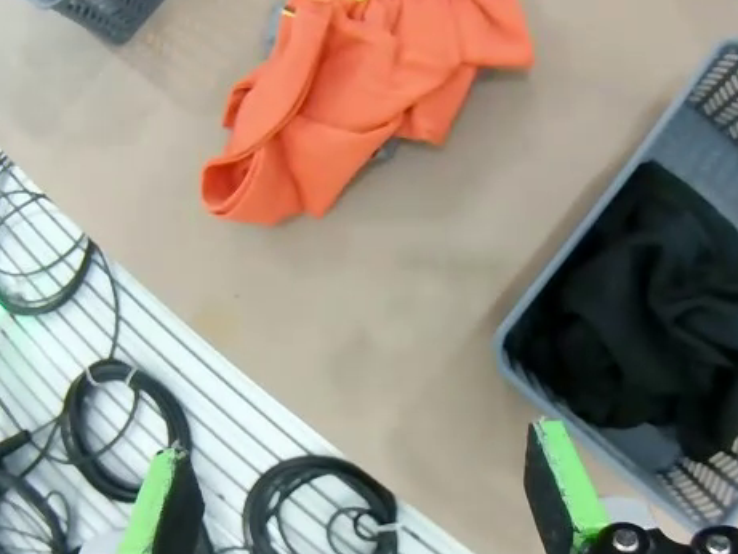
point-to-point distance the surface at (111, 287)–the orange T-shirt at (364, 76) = 44.4 cm
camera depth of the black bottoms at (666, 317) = 32.2 cm
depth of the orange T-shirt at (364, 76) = 42.7 cm
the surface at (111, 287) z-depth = 68.8 cm
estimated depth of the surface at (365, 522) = 61.4 cm
